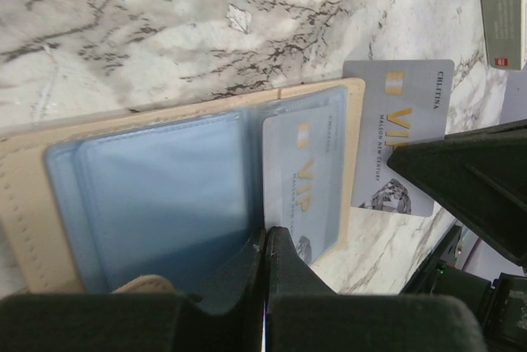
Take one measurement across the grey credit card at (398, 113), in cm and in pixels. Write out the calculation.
True size ≈ 8.3 cm
Edge pixels: (398, 60), (398, 212)
Size in pixels = 212 − 60 = 152 px
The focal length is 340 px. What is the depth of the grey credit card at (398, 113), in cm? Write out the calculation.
Depth = focal length × true size ÷ size in pixels = 340 × 8.3 ÷ 152 = 18.6 cm
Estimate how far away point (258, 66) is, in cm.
13.5
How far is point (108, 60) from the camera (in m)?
0.095
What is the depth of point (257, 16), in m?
0.129
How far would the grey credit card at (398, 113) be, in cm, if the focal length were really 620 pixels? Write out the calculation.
Depth = focal length × true size ÷ size in pixels = 620 × 8.3 ÷ 152 = 33.9 cm
